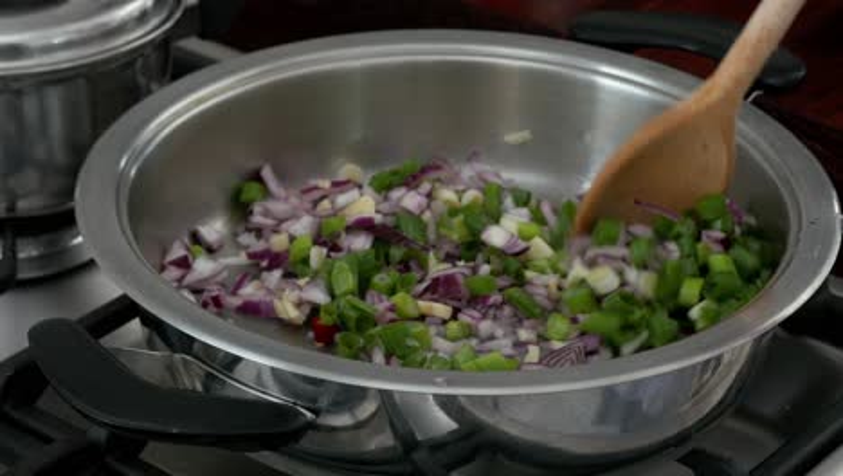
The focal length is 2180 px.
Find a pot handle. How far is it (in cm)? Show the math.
Location: (155, 402)
Edge pixels: (33, 352), (296, 439)
Apparent size = sqrt((296 - 33)**2 + (439 - 352)**2) = 277 px
Actual size ~ 10.3 cm
Depth = focal length * actual size / apparent size = 2180 * 10.3 / 277 = 81.1 cm
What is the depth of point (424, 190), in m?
1.047
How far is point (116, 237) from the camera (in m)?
0.878
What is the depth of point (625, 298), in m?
0.958
